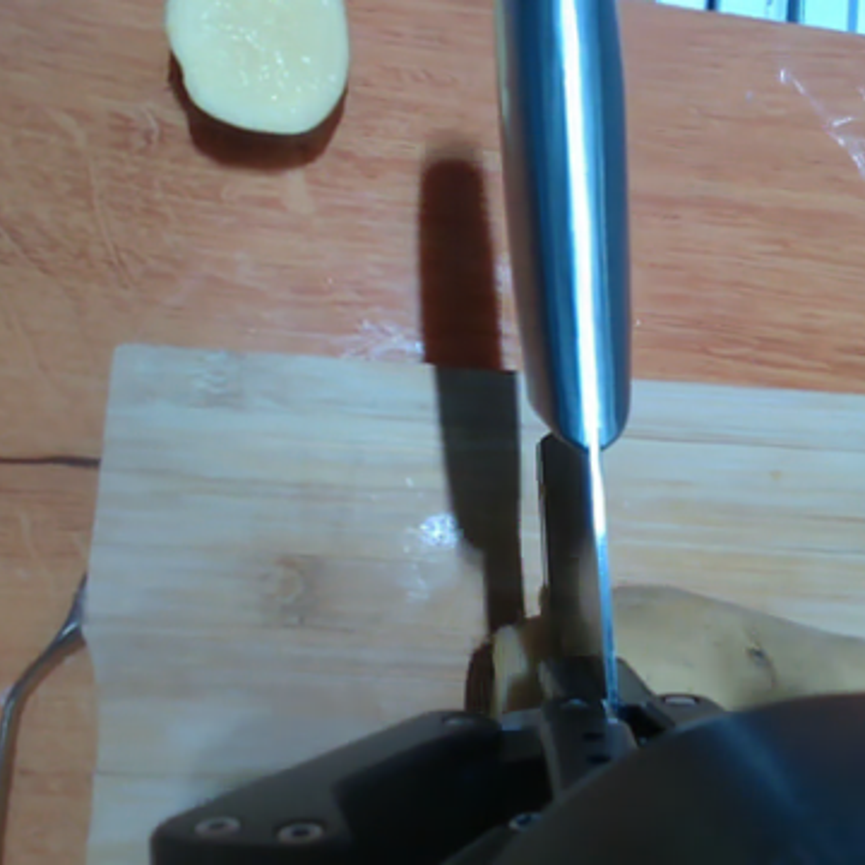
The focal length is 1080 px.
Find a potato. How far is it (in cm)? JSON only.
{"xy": [260, 49], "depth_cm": 30.9}
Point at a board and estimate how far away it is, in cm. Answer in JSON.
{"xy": [315, 565], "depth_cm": 28.8}
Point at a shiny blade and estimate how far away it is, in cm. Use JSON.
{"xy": [565, 464], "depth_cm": 18.9}
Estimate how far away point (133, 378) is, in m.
0.29
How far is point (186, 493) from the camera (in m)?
0.29
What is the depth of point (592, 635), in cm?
18.0
